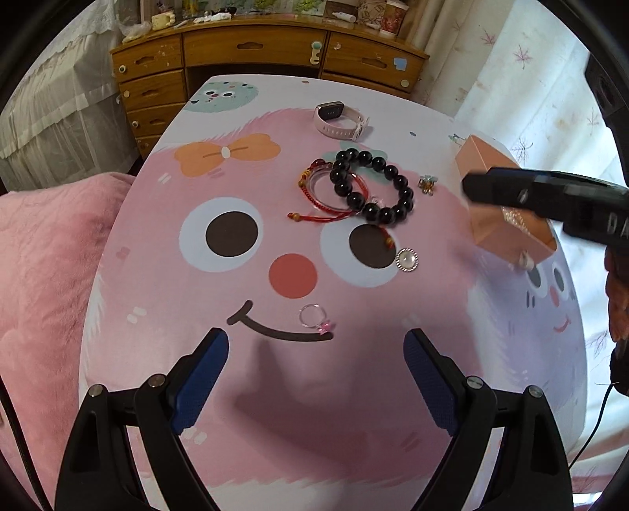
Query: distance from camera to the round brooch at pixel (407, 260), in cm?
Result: Maybe 19.1 cm.
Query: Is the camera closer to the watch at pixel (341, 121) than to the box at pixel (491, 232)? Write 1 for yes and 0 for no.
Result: 0
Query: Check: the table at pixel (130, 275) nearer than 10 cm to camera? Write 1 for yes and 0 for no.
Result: 0
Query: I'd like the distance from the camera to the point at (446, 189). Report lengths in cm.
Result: The point at (446, 189) sits about 24.6 cm away.
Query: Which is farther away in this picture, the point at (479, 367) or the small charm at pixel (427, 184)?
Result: That would be the small charm at pixel (427, 184).
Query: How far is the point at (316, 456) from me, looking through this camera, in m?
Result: Looks like 0.119 m.
